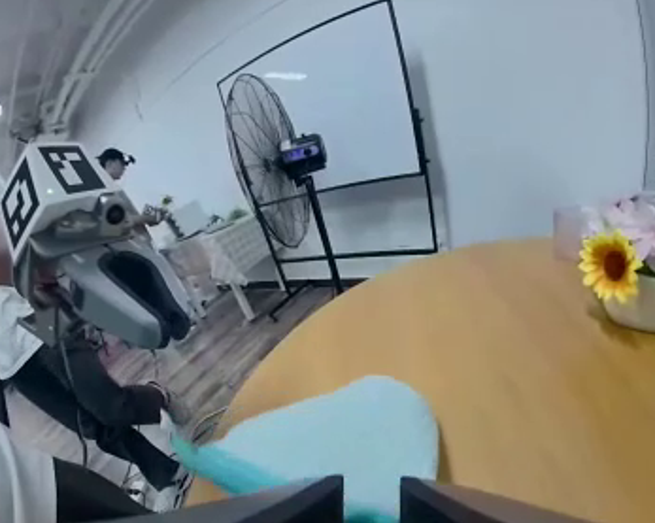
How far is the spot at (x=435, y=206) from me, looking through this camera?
Depth: 183.8 cm.

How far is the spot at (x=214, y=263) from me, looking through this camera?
Depth: 226.5 cm.

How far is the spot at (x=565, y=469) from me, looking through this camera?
Depth: 15.2 cm.

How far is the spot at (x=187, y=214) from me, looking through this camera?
Depth: 262.4 cm.

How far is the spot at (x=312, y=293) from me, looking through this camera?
Depth: 257.5 cm.

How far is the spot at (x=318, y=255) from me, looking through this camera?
Depth: 235.2 cm.

